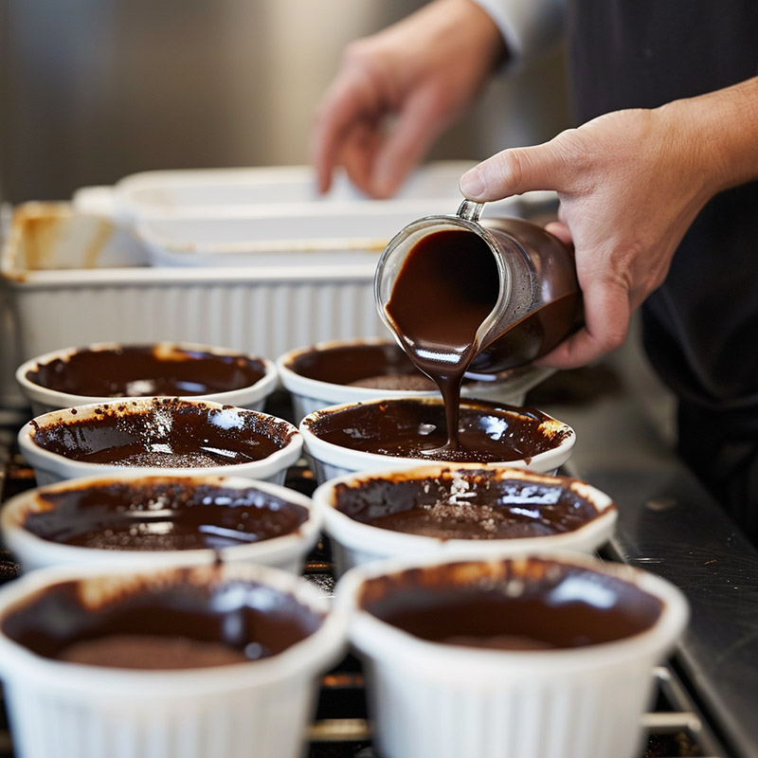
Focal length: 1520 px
From the camera's point of view, which is nearer: the glass measuring cup seen at (484, 278) or the white ramekin seen at (404, 543)?
Answer:
white ramekin
If I'm looking through this camera, how far away is the spot at pixel (527, 310)? Measure in millimeters. Number only.
Answer:
571
For the spot at pixel (678, 11) and the filled ramekin seen at (460, 512), whose distance to the camera is larger?
Answer:
spot at pixel (678, 11)
How far does the camera sit from the spot at pixel (105, 644)? Measure in millimeters. Number only.
Answer:
418
Could you tell me how far apart the glass measuring cup seen at (484, 278) and the filled ramekin seen at (460, 512) really are? Measure in millimeters. Number only.
Answer:
142
How far does the camera sit from the spot at pixel (116, 590)? Measure in millimeters. Number only.
Answer:
421
How far is the spot at pixel (678, 11) away from the white ramekin seen at (404, 543)? Measure in millimeters. Number only.
Answer:
299
